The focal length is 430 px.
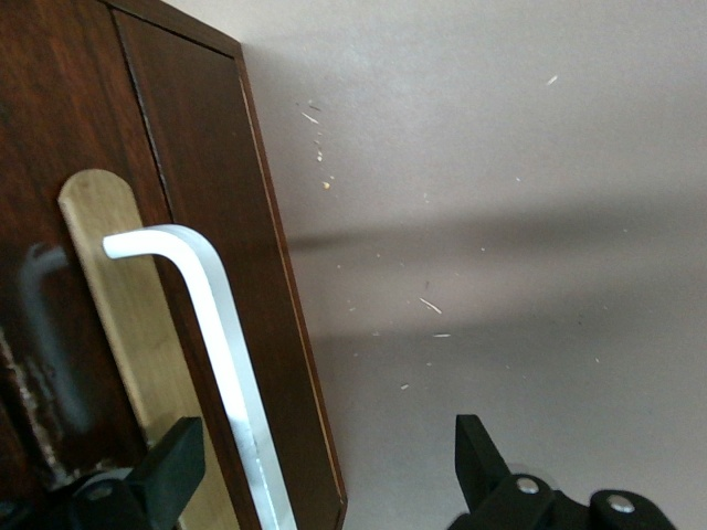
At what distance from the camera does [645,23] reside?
21.8 cm

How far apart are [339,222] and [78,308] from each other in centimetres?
17.3

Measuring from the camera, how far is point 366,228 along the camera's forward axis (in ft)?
0.903

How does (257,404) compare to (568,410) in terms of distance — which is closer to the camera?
(257,404)

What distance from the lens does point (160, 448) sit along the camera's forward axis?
127mm

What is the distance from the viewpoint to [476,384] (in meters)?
0.294

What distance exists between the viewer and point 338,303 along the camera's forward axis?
0.294m

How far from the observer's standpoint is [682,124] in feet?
0.750

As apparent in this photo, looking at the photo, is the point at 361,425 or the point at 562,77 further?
the point at 361,425

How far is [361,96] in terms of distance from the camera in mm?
253

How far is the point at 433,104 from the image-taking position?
0.810ft

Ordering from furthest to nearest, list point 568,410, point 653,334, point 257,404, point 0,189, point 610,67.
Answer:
1. point 568,410
2. point 653,334
3. point 610,67
4. point 257,404
5. point 0,189

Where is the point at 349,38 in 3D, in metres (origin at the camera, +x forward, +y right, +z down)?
(0.245, -0.004, -0.133)

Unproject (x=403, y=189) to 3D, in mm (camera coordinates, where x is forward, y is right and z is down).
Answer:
(264, 29, -50)

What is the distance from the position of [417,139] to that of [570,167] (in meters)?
0.089

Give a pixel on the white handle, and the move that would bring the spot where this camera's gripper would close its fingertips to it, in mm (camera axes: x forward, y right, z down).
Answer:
(227, 366), offset (-22, -33, -30)

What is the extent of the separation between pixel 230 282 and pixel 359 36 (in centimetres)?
15.7

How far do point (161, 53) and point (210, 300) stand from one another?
0.118 m
